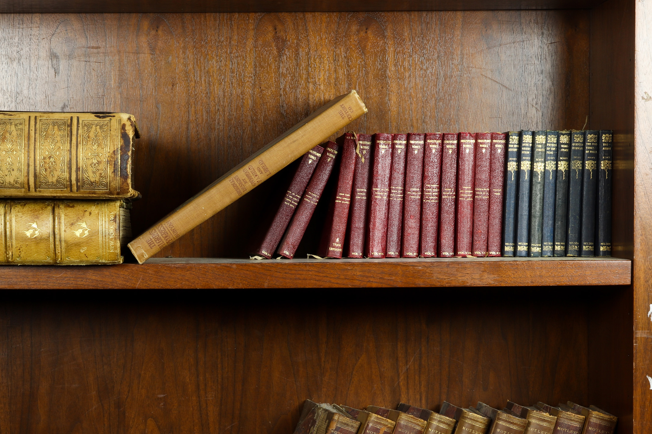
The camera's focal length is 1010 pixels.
### how long is the maroon cloth book at <496, 193> actually, not in the image
In inches, please. Number only.
5.7

### What's the z-distance of the maroon cloth book at <496, 193> from the camera? In inches, please. Number only.
46.4

